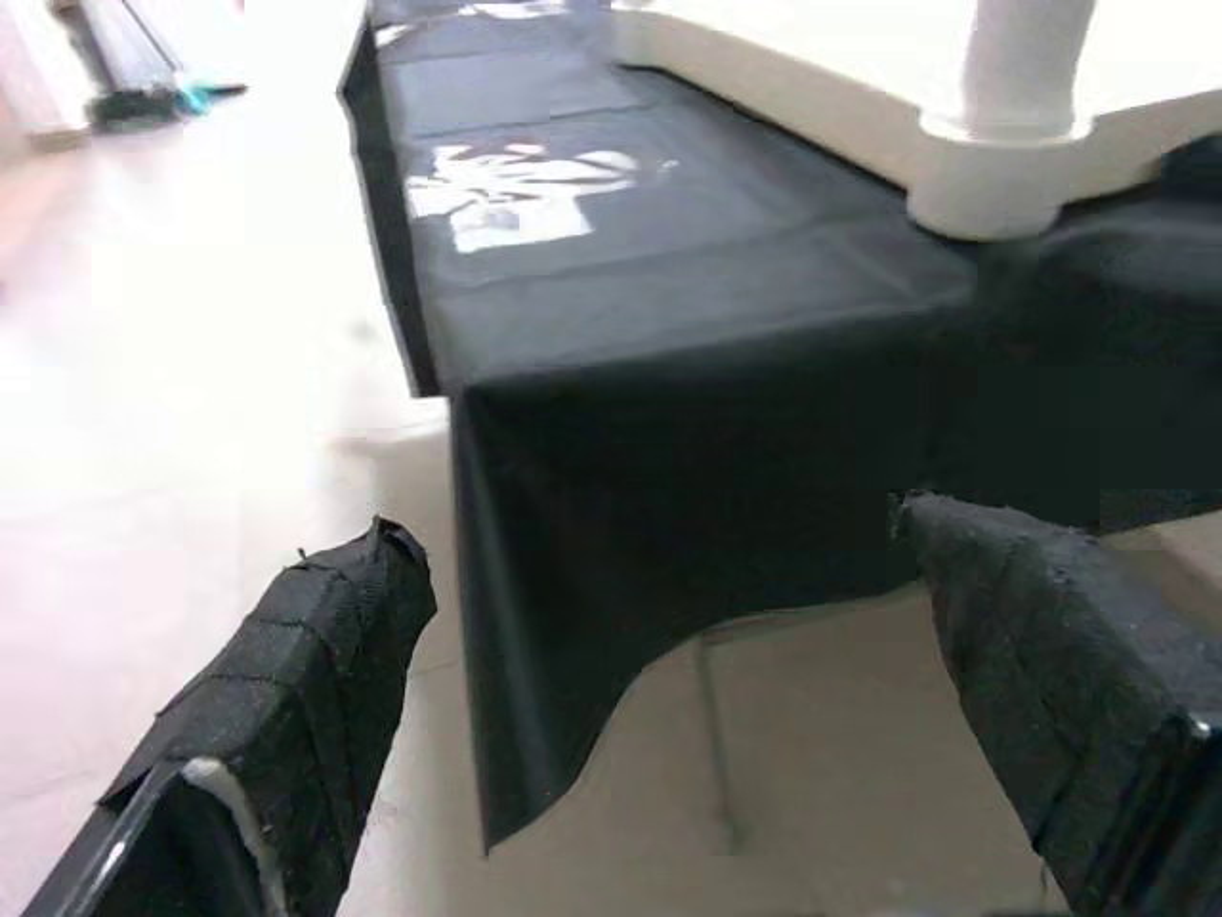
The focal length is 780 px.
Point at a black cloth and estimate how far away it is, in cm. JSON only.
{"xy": [707, 348], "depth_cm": 23.2}
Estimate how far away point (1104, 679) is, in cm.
6.6
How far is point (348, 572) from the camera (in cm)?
8.4
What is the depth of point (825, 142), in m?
0.369
